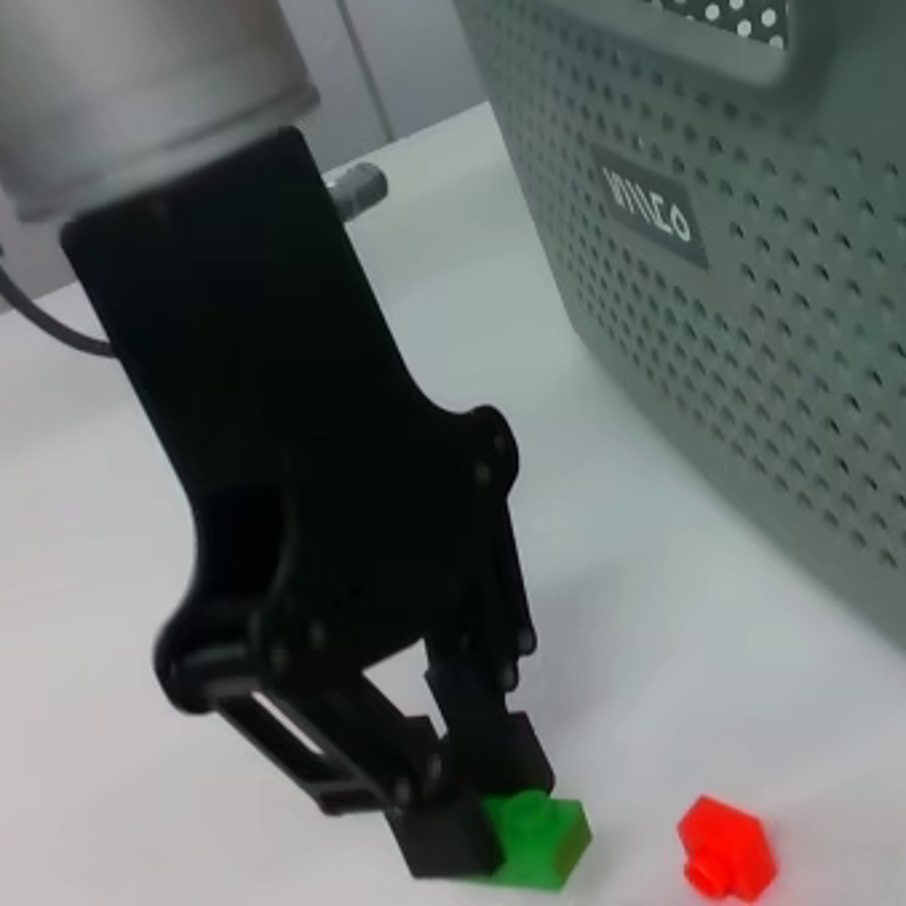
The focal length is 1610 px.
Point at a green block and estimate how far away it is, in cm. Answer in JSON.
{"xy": [541, 835], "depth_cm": 33.7}
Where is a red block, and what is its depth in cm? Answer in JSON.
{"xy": [725, 848], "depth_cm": 32.8}
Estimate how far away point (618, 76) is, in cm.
36.0
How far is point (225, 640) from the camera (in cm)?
30.0
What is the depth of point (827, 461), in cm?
35.5
